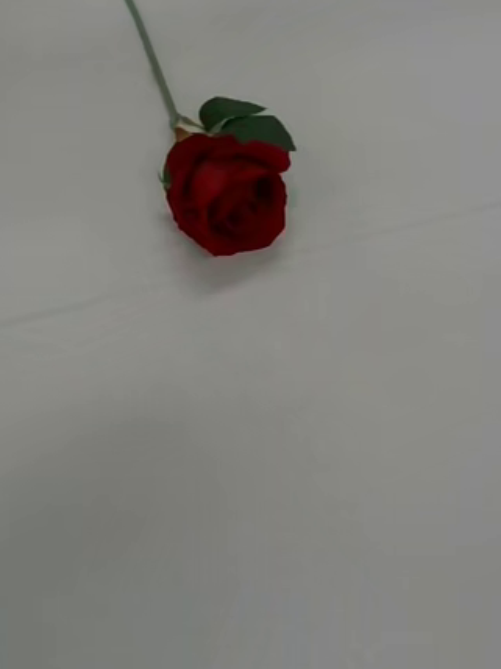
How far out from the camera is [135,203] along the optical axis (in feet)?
1.524

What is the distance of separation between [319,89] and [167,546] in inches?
14.62

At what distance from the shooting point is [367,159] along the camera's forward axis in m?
0.471

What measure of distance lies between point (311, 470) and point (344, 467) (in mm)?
20

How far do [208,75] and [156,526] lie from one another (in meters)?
0.365

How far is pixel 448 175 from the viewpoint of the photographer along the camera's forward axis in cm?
46.3

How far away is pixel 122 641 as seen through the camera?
351mm

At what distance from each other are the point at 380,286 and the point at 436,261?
1.81 inches

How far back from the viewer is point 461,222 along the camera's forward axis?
0.446m

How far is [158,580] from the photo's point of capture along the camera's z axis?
0.362m

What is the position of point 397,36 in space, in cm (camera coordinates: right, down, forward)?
(12.9, -26.2, 52.3)

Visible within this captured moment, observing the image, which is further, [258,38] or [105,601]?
[258,38]

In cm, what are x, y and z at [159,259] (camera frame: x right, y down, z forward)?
(-6.6, -5.5, 44.4)

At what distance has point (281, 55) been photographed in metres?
0.519

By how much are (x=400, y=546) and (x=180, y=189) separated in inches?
10.34

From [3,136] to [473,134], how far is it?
0.381 metres

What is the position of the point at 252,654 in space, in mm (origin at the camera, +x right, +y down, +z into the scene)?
(1, 175, 346)

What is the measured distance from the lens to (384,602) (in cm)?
35.3

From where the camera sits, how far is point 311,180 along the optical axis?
466 mm

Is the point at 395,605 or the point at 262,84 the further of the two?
the point at 262,84
